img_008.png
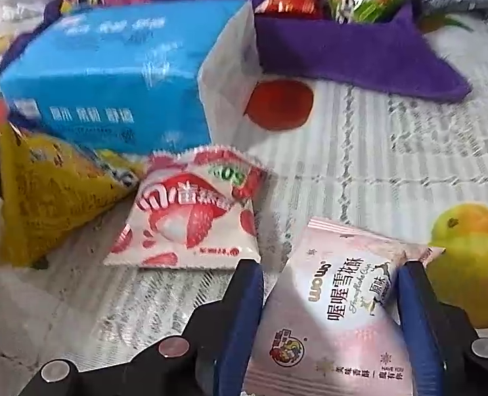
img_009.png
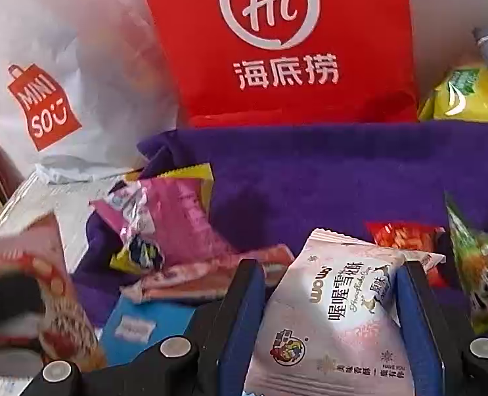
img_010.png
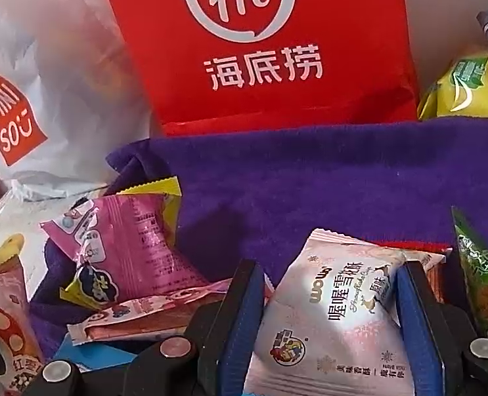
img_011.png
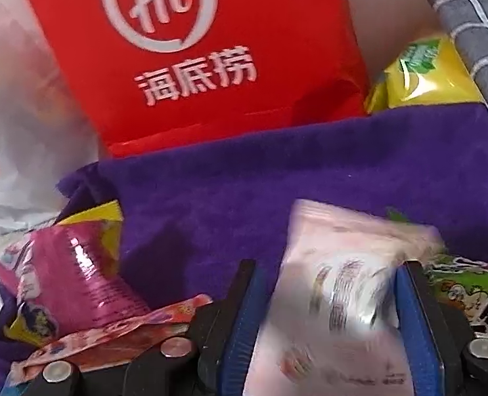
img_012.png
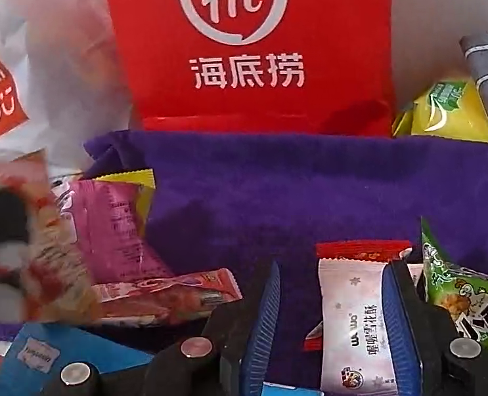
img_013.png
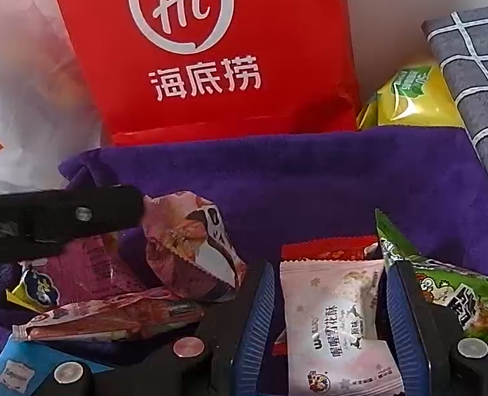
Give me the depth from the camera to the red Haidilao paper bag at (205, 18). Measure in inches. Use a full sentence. The z-distance from the camera to the red Haidilao paper bag at (205, 18) is 10.5 inches.
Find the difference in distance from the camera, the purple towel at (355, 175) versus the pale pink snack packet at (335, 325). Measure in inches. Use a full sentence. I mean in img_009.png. The front-to-back separation from the pale pink snack packet at (335, 325) back to the purple towel at (355, 175) is 9.2 inches.
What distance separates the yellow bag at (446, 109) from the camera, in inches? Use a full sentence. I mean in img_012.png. The yellow bag at (446, 109) has a depth from the camera of 11.3 inches.
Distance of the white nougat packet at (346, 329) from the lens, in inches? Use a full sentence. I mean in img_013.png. From the lens, the white nougat packet at (346, 329) is about 6.6 inches away.
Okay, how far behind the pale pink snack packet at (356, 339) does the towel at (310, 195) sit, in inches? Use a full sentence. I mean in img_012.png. The towel at (310, 195) is more remote from the camera than the pale pink snack packet at (356, 339) by 5.2 inches.
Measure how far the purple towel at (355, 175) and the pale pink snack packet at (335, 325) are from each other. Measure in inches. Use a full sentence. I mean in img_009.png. In the real scene, the purple towel at (355, 175) and the pale pink snack packet at (335, 325) are separated by 9.9 inches, point to point.
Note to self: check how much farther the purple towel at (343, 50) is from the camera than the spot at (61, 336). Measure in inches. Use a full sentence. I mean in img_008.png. Relative to the camera, the purple towel at (343, 50) is deeper than the spot at (61, 336) by 2.8 inches.
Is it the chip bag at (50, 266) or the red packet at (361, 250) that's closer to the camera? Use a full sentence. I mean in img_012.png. Measured from the camera, the closer of the chip bag at (50, 266) and the red packet at (361, 250) is the chip bag.
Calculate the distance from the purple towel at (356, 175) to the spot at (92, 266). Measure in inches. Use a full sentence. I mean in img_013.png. As the crow flies, the purple towel at (356, 175) to the spot at (92, 266) is 7.7 inches.
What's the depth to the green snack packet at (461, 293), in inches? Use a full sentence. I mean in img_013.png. The distance between the lens and the green snack packet at (461, 293) is 5.9 inches.
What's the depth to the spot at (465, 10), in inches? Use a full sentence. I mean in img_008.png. The spot at (465, 10) has a depth from the camera of 11.3 inches.
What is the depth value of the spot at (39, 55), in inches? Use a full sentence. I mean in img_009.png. The spot at (39, 55) appears at a camera distance of 13.5 inches.
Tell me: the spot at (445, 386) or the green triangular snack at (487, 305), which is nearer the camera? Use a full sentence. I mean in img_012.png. Comparing the spot at (445, 386) with the green triangular snack at (487, 305), the nearer to the camera is the spot at (445, 386).
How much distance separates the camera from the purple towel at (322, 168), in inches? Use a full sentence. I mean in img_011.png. By my estimate, the purple towel at (322, 168) is 11.0 inches from the camera.
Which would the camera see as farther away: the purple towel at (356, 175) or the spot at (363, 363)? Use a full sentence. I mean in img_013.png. Given the purple towel at (356, 175) and the spot at (363, 363), the farther one from the lens is the purple towel at (356, 175).
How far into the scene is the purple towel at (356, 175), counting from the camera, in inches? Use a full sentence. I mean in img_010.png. Along the camera's viewing axis, the purple towel at (356, 175) is 11.7 inches out.
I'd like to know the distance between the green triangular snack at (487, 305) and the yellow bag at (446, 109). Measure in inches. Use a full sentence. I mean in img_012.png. The Euclidean distance from the green triangular snack at (487, 305) to the yellow bag at (446, 109) measures 7.5 inches.
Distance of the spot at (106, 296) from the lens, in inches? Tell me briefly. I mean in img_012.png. The spot at (106, 296) is at a depth of 8.1 inches.
